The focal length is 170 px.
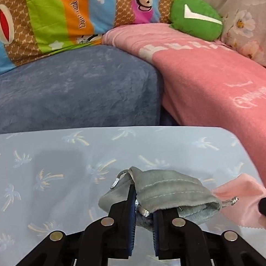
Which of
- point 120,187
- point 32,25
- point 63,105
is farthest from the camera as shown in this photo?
point 32,25

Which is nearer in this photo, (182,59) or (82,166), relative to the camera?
(82,166)

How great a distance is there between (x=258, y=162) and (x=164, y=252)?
40.4 centimetres

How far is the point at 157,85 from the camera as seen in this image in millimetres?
614

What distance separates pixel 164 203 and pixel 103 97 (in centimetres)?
46.4

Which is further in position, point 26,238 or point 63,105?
point 63,105

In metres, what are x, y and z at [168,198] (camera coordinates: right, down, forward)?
(0.021, 0.038, 0.091)

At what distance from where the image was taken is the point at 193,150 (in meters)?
0.305

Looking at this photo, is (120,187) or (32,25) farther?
(32,25)

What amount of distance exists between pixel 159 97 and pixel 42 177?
52.3 cm

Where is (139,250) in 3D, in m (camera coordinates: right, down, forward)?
(0.006, 0.151, 0.180)

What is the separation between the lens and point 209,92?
42.0 centimetres

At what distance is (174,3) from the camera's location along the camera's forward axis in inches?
31.57

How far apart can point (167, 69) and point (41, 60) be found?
1.798 feet

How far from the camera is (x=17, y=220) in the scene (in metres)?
0.189

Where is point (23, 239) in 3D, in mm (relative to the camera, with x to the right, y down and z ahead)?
(-166, 149, 170)

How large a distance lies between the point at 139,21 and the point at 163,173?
95.1cm

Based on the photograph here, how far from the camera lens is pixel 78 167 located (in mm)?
266

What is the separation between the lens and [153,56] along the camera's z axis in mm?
569

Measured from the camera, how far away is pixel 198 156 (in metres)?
0.295

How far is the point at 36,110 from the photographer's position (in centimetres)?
40.0

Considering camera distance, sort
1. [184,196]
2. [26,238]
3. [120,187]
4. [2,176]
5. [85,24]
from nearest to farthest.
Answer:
[184,196] → [120,187] → [26,238] → [2,176] → [85,24]

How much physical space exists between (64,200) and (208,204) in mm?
203
